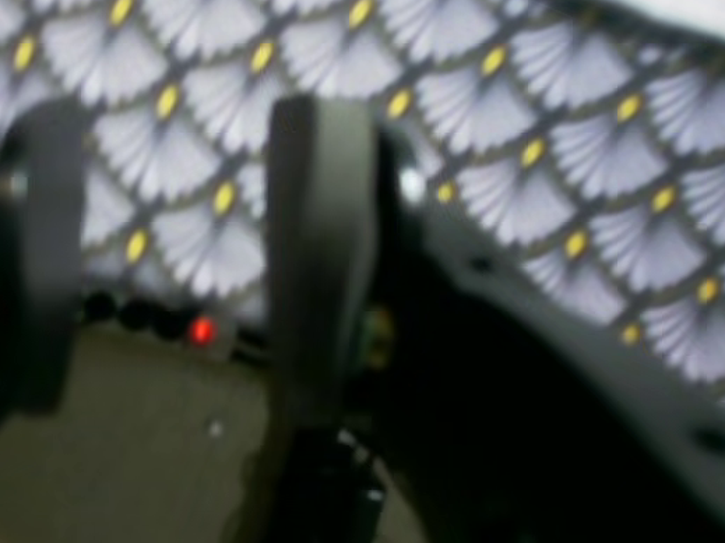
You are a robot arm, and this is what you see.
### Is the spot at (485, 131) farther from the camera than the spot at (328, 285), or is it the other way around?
The spot at (485, 131)

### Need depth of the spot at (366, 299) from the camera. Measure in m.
~0.091 m

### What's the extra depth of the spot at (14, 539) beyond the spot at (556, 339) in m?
~0.872 m

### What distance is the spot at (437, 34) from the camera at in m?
~0.205 m

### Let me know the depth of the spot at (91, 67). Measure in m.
~0.180 m

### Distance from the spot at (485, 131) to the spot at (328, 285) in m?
~0.133 m

